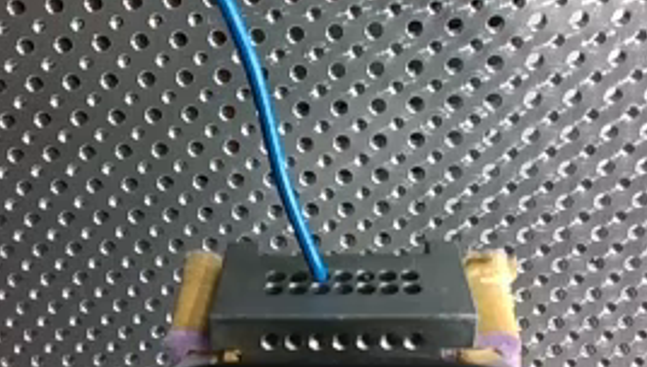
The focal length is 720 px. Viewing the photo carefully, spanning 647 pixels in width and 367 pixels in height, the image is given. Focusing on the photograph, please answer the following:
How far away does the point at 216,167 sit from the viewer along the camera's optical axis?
1.321 ft

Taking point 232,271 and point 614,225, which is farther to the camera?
point 614,225

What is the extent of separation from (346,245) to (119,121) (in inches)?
5.65

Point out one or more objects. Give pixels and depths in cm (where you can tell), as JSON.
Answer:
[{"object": "blue cable", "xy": [242, 44]}, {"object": "dark grey connector", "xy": [344, 283], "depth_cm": 11.6}]

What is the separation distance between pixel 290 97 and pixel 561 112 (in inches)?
5.55

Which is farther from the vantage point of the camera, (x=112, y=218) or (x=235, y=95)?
(x=112, y=218)

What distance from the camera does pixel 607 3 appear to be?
13.80 inches

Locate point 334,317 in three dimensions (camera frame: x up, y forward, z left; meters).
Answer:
(-0.020, 0.109, -0.002)

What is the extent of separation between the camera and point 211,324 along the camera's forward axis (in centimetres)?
11.1

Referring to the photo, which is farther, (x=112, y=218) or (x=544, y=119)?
(x=112, y=218)

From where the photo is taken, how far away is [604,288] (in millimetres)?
419

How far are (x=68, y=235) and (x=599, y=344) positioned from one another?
0.320 meters

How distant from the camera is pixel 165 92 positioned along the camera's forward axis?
0.385 meters

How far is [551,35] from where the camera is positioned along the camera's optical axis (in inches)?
14.10

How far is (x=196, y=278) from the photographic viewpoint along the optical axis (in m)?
0.123

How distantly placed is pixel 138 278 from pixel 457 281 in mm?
348

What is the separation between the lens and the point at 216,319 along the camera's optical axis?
0.110 meters

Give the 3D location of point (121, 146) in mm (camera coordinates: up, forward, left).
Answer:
(21, 403, 111)
